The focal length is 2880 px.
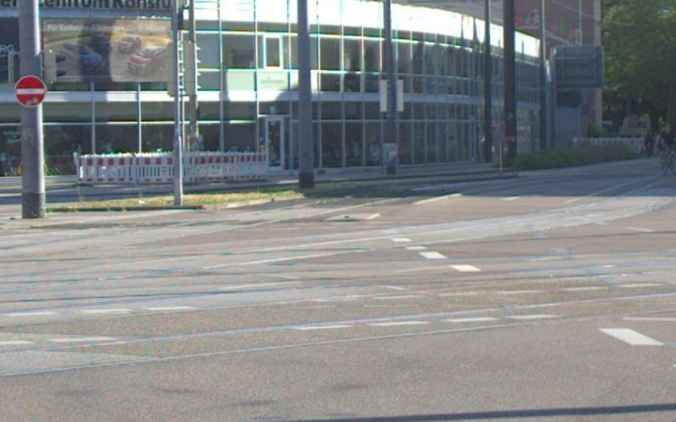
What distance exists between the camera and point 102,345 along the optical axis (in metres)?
21.5

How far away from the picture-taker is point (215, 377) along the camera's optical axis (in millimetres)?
18729

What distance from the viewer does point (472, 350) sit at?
2066cm

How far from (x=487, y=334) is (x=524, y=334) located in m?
0.29

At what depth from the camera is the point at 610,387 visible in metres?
18.4

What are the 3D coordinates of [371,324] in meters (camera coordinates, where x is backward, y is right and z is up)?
(-23.35, 0.27, -0.91)

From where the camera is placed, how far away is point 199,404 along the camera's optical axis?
17013 mm

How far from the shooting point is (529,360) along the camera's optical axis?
2015 centimetres

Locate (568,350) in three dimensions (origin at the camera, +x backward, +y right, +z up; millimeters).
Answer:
(-20802, 1647, -1000)

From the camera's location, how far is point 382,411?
16.9 metres

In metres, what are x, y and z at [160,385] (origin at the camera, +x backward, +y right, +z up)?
(-18.05, -1.11, -1.09)

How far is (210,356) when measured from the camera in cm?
2031

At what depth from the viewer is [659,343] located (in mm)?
21445

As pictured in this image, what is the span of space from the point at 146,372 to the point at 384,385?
5.54 feet
